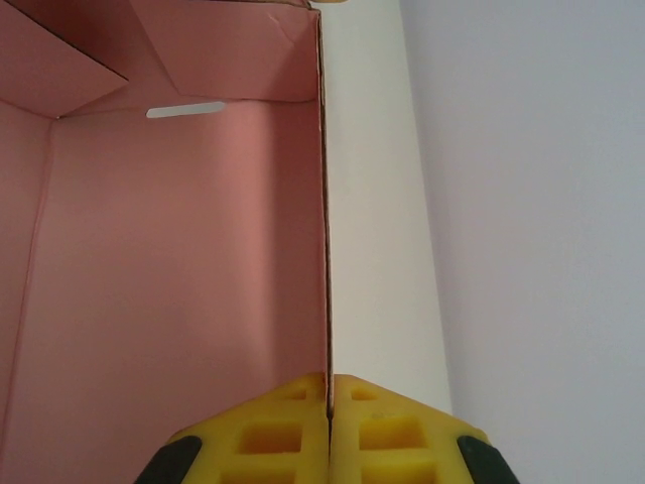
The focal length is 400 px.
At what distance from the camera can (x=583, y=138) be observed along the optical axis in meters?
0.464

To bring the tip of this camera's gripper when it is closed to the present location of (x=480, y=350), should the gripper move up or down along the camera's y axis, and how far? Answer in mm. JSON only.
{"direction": "down", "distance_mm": 114}

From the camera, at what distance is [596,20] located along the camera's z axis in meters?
0.453

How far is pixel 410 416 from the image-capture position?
0.232 ft

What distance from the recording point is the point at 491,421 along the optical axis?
20.94 inches

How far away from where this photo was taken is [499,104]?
1.689 feet

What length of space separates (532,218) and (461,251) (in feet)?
0.329

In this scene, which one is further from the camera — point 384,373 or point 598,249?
point 598,249

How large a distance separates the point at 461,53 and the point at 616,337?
0.409 metres

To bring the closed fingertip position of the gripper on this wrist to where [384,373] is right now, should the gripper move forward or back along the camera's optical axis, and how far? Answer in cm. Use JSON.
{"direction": "forward", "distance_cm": 26.2}

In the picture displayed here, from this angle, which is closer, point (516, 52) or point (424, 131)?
point (516, 52)

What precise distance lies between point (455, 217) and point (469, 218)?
1.9 centimetres

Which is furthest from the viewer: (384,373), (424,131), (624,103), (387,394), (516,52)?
(424,131)

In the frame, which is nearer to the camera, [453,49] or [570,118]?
[570,118]

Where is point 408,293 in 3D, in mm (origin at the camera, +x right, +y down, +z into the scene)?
(93, 57, 434)

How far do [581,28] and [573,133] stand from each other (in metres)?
0.122

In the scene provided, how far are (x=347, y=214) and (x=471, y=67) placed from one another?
1.134ft

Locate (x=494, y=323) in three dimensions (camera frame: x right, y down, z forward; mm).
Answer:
(229, 110, 527)

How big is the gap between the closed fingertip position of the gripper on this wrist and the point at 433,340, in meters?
0.424

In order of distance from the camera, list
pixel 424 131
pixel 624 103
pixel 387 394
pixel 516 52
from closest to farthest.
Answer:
pixel 387 394
pixel 624 103
pixel 516 52
pixel 424 131

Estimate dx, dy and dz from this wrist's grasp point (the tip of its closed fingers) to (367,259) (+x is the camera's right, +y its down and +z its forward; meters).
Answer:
(0.037, -0.020, 0.260)

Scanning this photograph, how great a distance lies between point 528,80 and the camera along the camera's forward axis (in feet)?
1.621

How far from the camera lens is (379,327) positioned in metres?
0.359

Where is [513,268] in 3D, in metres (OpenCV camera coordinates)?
(0.247, 0.035, 0.512)

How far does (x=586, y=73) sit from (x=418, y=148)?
208mm

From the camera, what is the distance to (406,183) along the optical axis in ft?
1.548

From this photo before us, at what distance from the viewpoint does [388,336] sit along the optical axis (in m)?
0.372
